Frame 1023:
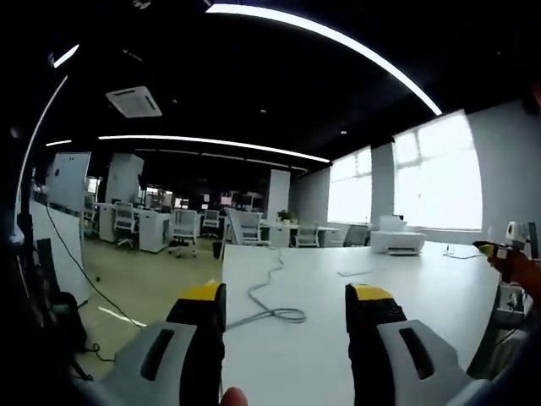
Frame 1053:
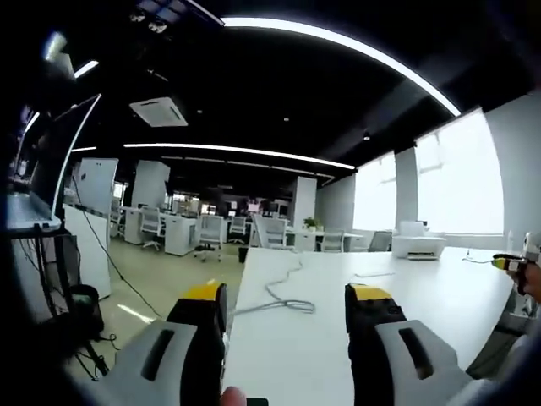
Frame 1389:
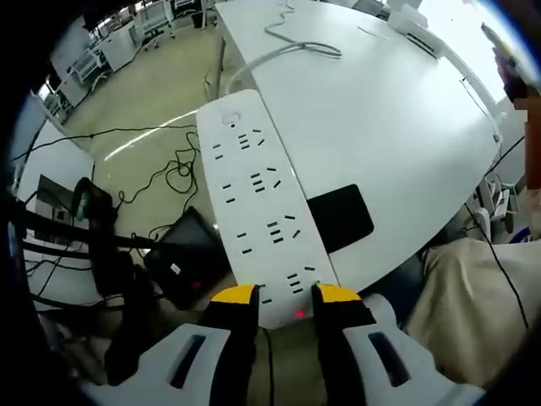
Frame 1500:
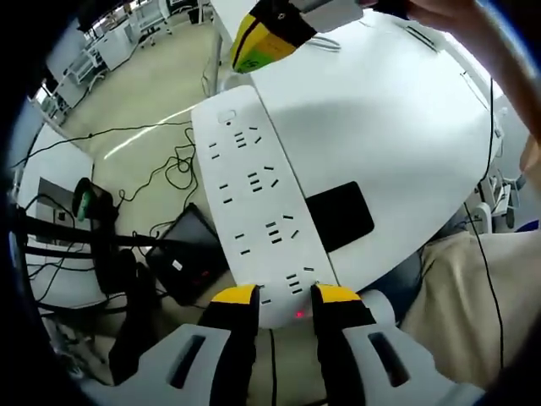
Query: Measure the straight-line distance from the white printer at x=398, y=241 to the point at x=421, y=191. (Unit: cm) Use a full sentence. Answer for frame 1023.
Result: The distance of the white printer at x=398, y=241 from the point at x=421, y=191 is about 199 centimeters.
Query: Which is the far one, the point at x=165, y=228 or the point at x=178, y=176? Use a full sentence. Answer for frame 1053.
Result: Measured from the camera, the farther of the point at x=165, y=228 and the point at x=178, y=176 is the point at x=178, y=176.
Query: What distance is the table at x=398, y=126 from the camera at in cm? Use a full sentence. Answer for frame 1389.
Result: In camera coordinates, the table at x=398, y=126 has a depth of 19 centimeters.
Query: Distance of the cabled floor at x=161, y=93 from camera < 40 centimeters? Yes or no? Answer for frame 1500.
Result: no
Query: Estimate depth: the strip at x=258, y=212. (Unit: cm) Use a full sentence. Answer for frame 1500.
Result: Measured from the camera, the strip at x=258, y=212 is 13 centimeters away.
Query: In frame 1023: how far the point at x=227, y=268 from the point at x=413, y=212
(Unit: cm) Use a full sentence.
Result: The point at x=413, y=212 lies at a distance from the point at x=227, y=268 of about 303 centimeters.
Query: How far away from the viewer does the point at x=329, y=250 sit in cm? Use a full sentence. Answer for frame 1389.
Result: The camera's distance to the point at x=329, y=250 comes out to 14 centimeters.
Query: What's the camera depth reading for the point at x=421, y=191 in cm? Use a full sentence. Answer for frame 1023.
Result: Relative to the camera, the point at x=421, y=191 sits at a depth of 230 centimeters.
